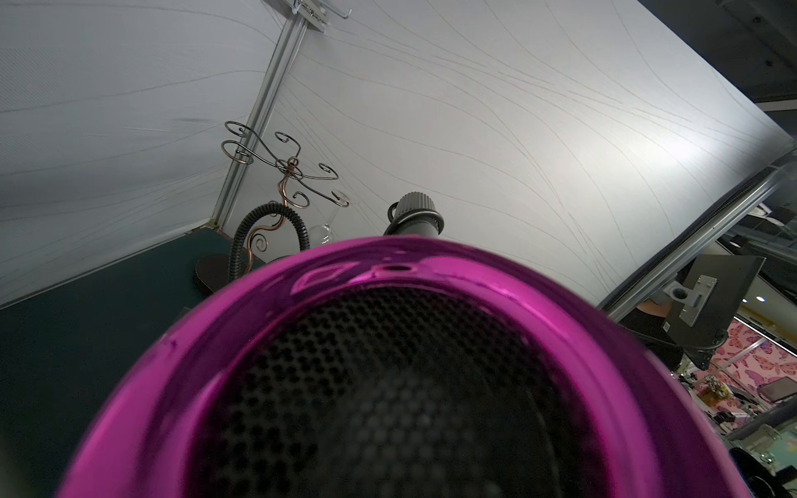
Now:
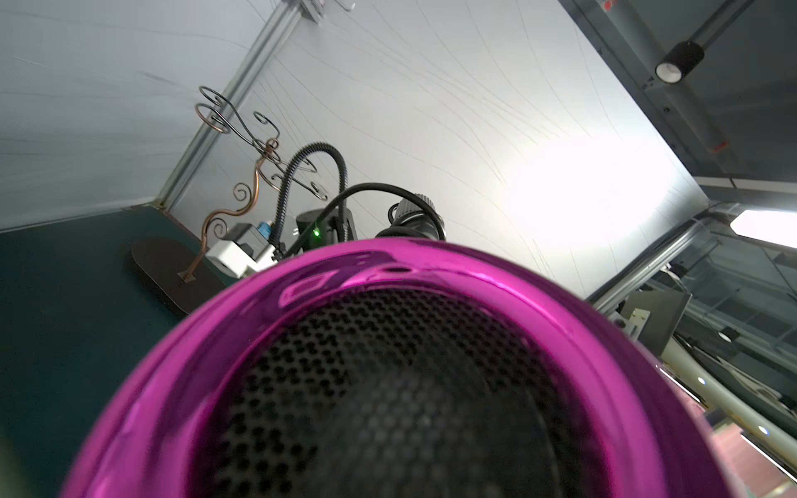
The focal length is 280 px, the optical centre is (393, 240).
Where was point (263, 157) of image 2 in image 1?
[286, 176]
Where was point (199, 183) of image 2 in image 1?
[243, 201]
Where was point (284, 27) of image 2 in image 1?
[293, 43]
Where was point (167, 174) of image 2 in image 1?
[215, 198]
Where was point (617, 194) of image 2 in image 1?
[667, 150]
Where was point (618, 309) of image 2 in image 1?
[678, 277]
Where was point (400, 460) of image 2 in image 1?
on the gripper
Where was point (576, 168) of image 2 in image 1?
[613, 130]
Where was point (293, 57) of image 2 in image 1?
[305, 70]
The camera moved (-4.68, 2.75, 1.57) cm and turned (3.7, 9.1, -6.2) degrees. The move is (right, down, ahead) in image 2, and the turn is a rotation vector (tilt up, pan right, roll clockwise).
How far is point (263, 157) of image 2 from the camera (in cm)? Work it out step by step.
In image 1: (286, 176)
Lens distortion: small
With the camera's turn undone = (286, 176) rotated by (-3.7, -9.1, 6.2) degrees = (241, 176)
Shift in x = 241 - 263 = -22 px
Pixels from centre = 241 - 393 = -152 px
Depth = (focal length * move right - pixels from centre * move ahead) / shift = (280 * (-4.68) - (-152) * 1.57) / (-22) = (-1310.4 - (-238.64)) / (-22) = -1071.76 / (-22) = 48.7 cm
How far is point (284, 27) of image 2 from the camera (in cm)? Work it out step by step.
In image 1: (293, 43)
Lens distortion: small, but non-square pixels can throw off triangulation
Depth: about 62.0 cm
